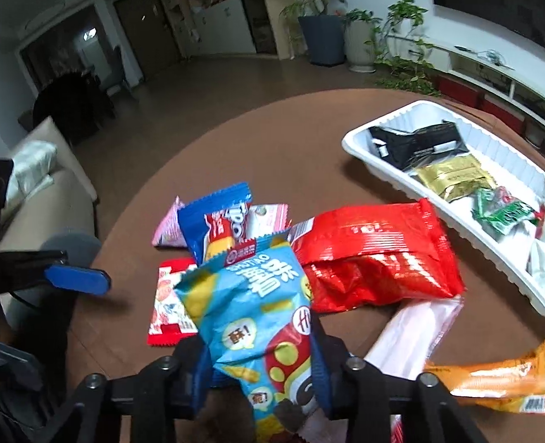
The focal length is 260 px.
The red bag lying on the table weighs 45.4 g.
- farther from camera: the spot at pixel (245, 343) than the spot at pixel (413, 140)?
= no
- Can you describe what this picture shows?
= A black gripper holds a colorful snack bag over a round brown table with other wrapped snacks and a white tray on it.
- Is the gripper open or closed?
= Closed around a snack bag
- What depth would a depth sensor at the camera report for the spot at pixel (63, 176), in inches? Just the number.
= 29.7
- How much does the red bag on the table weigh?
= 45.4 g
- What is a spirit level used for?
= It is used to check whether a surface is level or upright.
- What distance separates the white plastic packet seen at (412, 337) from the camera, in inches? Just the number.
= 4.7
